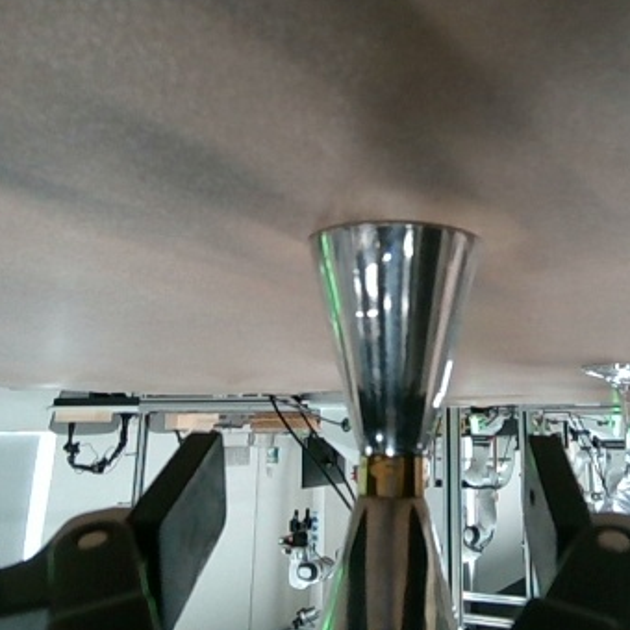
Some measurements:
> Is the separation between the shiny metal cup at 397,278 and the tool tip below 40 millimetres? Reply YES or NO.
NO
